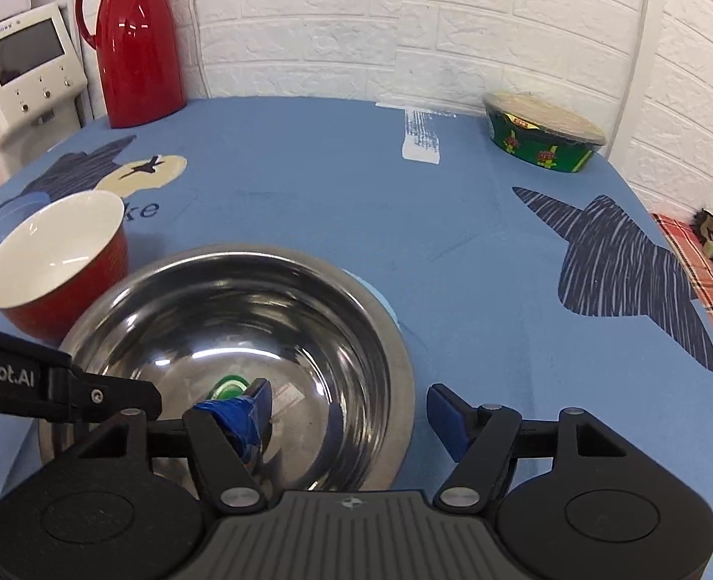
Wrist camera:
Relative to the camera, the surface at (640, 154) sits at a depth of 17.6 inches.
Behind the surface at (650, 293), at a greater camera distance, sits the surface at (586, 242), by 1.7 inches.
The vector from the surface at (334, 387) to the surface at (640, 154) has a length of 24.2 inches.
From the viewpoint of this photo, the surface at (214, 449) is 2.7 inches away.
